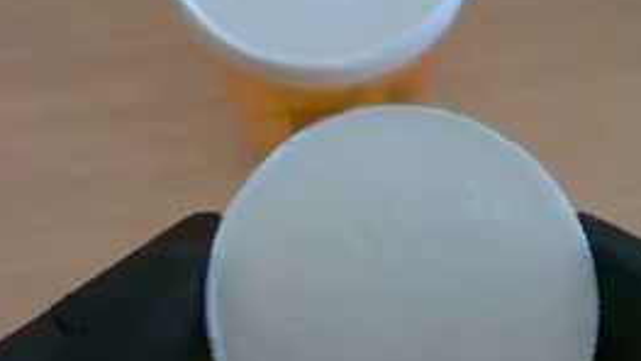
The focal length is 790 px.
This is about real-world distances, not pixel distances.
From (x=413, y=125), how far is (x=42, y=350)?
0.052 meters

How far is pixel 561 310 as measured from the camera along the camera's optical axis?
0.092 meters

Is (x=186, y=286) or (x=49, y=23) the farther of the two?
(x=49, y=23)

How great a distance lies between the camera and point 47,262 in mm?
169

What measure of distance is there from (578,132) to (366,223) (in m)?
0.094

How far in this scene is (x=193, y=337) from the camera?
91 mm

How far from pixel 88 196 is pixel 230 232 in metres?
0.087

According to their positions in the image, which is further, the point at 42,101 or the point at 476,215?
the point at 42,101

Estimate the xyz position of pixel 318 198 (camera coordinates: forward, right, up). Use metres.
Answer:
(0.096, 0.000, -0.002)

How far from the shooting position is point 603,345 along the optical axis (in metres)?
0.089

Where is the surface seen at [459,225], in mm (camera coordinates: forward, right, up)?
(95, 16, -5)

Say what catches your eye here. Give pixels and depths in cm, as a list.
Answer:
- white cap (244,320): 9.3 cm

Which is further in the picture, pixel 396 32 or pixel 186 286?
pixel 396 32

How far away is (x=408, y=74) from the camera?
123 mm

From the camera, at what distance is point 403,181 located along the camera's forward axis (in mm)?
97

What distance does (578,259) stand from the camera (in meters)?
0.093

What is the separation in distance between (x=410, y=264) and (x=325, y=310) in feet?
0.037

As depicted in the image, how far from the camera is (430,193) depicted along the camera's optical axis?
9.6 cm
